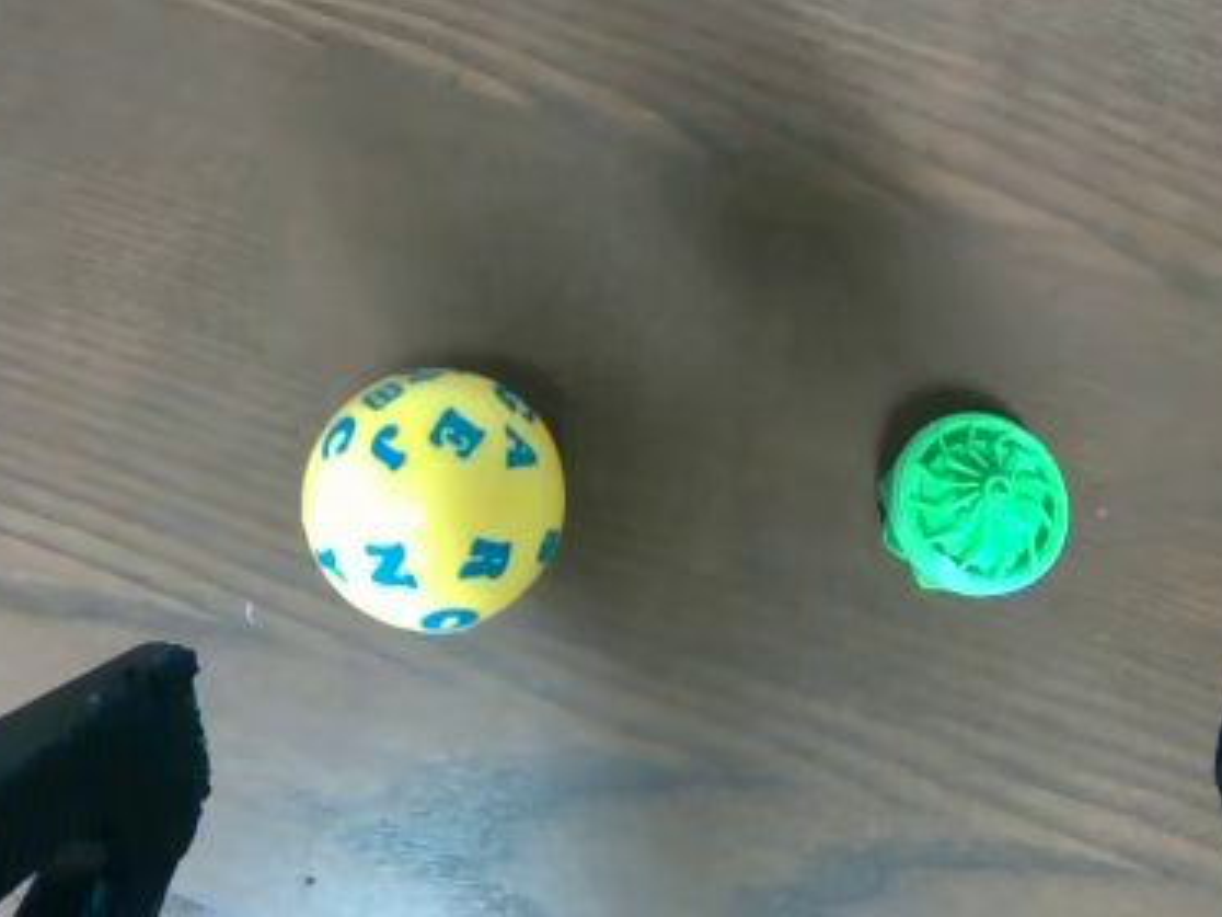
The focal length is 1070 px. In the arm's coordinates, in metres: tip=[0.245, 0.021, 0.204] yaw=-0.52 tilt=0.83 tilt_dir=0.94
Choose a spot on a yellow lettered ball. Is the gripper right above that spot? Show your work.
Yellow lettered ball: pixel (435, 501)
Where the gripper would land: (593, 722)
Gap right in the picture: about -0.041 m
Gap up in the picture: about 0.048 m
Picture right, in the arm's axes = (cos(yaw), sin(yaw)) = (cos(-0.52), sin(-0.52)) = (0.868, -0.497)
Picture up, in the arm's axes = (-sin(yaw), cos(yaw)) = (0.497, 0.868)
Move = gap right * picture right + gap up * picture up = -0.041 * (0.868, -0.497) + 0.048 * (0.497, 0.868) = (-0.012, 0.062) m
Target = tip + move = (0.245, 0.021) + (-0.012, 0.062) = (0.233, 0.083) m
Distance to move = sqrt((-0.012)^2 + 0.062^2) = 0.063 m
Lined up (within 0.02 m)? 0.063 >= 0.02, so no
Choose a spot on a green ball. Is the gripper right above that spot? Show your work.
Green ball: pixel (977, 504)
Where the gripper would land: (593, 722)
Gap right in the picture: about 0.104 m
Gap up in the picture: about 0.058 m
Picture right, in the arm's axes = (cos(yaw), sin(yaw)) = (cos(-0.52), sin(-0.52)) = (0.868, -0.497)
Picture up, in the arm's axes = (-sin(yaw), cos(yaw)) = (0.497, 0.868)
Move = gap right * picture right + gap up * picture up = 0.104 * (0.868, -0.497) + 0.058 * (0.497, 0.868) = (0.119, -0.001) m
Target = tip + move = (0.245, 0.021) + (0.119, -0.001) = (0.364, 0.020) m
Distance to move = sqrt(0.119^2 + (-0.001)^2) = 0.119 m
Lined up (within 0.02 m)? 0.119 >= 0.02, so no
